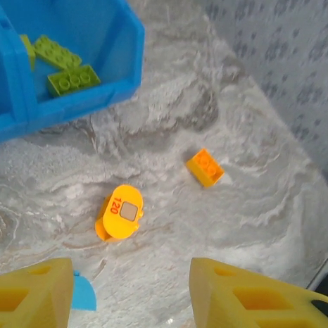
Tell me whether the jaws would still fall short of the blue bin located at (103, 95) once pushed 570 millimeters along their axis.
Nope.
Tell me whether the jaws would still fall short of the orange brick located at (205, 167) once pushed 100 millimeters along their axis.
Yep.
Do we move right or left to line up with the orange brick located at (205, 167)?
Right.
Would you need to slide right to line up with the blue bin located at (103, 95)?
Nope.
